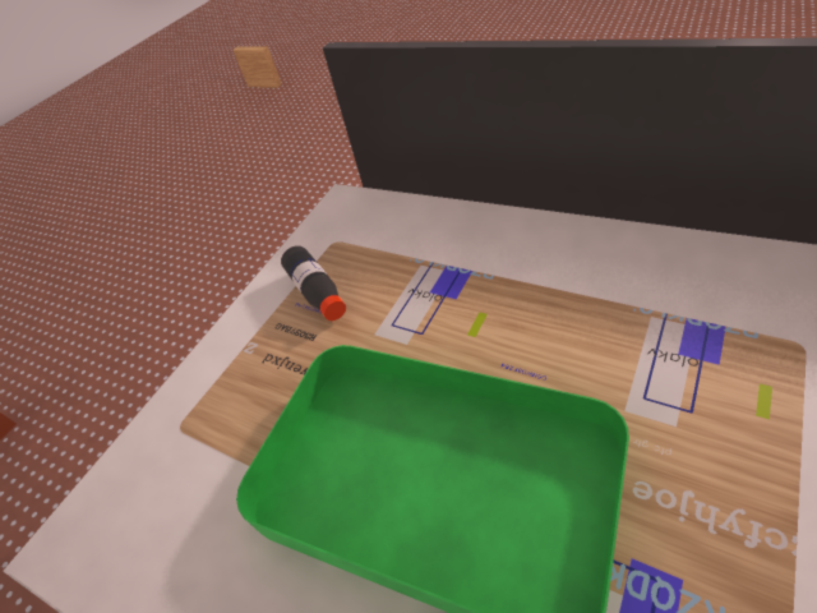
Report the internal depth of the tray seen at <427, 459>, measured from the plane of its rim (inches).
1.6
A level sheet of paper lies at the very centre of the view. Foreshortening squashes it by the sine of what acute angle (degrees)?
46
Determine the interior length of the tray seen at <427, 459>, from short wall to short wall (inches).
12.6
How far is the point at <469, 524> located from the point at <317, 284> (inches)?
13.4
